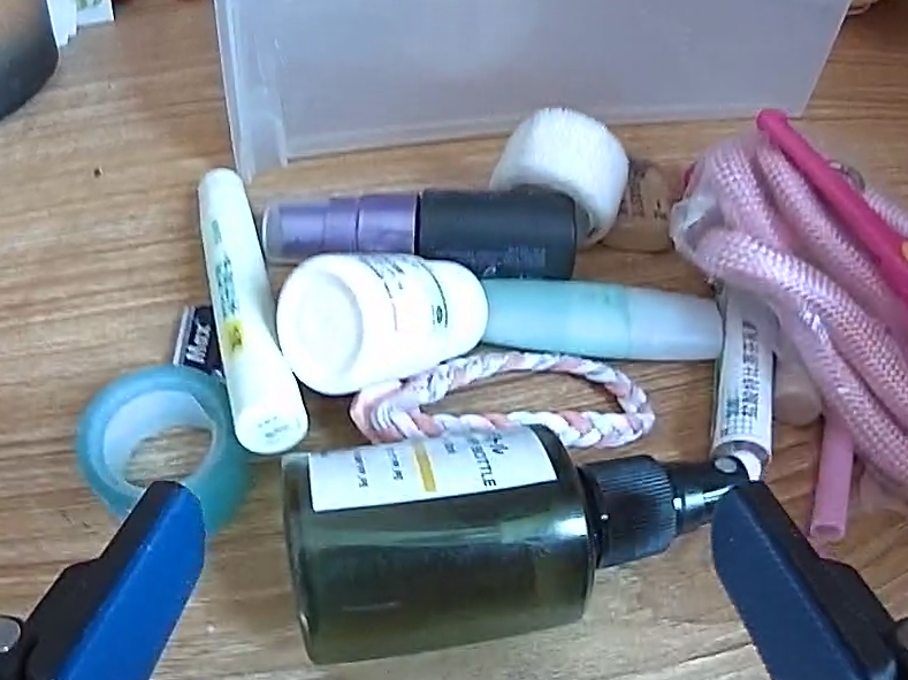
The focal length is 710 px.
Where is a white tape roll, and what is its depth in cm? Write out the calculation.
Position in the image: (563, 150)
Endpoints: (511, 135), (620, 198)
Apparent span = √((620 - 511)² + (198 - 135)²) = 126 px
True span ≈ 3.7 cm
Distance = focal length × true span / apparent span = 710 × 3.7 / 126 = 20.8 cm
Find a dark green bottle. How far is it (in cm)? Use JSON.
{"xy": [422, 544], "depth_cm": 11.0}
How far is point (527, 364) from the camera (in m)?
0.181
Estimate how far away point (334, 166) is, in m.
0.241
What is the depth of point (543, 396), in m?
0.182
